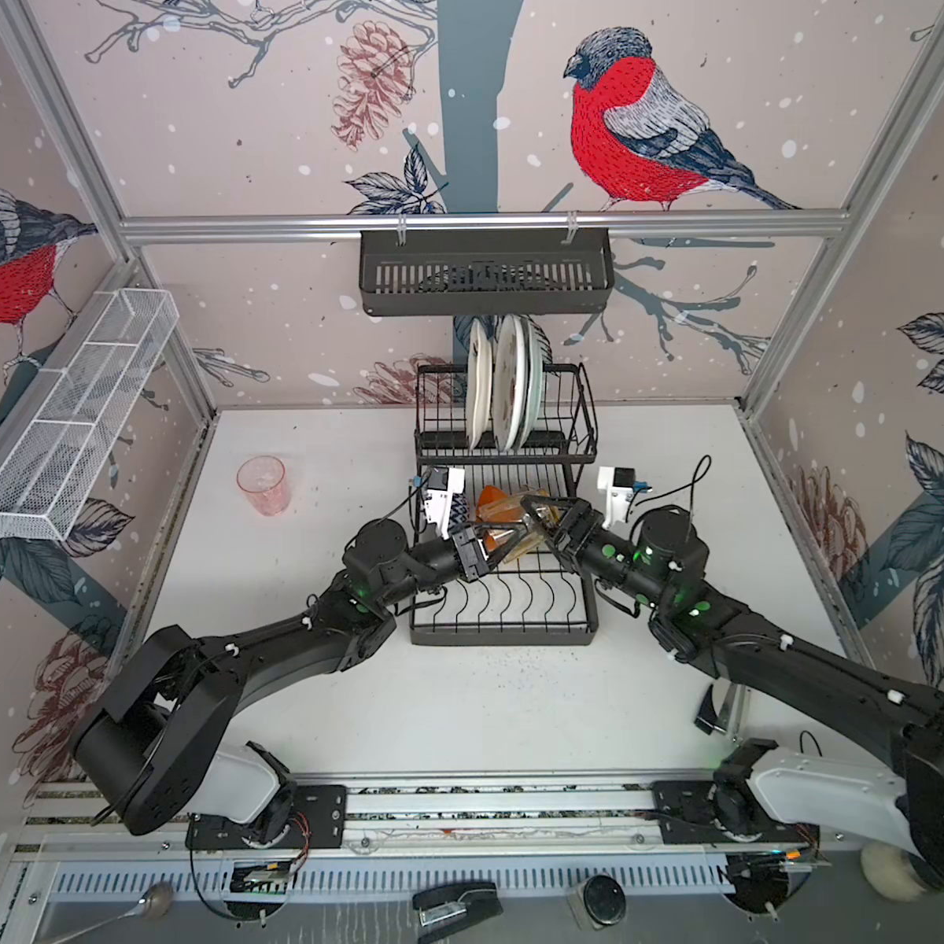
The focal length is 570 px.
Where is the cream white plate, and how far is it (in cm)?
(479, 359), 76.2 cm
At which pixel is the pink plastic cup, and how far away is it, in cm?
(266, 481), 102.1 cm
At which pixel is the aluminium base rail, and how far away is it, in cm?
(557, 830), 73.8 cm
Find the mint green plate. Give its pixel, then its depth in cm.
(524, 349), 76.8 cm
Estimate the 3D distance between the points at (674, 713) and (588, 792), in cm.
17.3
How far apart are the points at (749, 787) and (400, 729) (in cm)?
44.3
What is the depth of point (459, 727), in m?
0.832
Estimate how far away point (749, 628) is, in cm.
58.2
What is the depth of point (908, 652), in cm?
84.6
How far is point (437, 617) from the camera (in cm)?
90.7
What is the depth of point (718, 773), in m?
0.684
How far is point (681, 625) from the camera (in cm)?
61.9
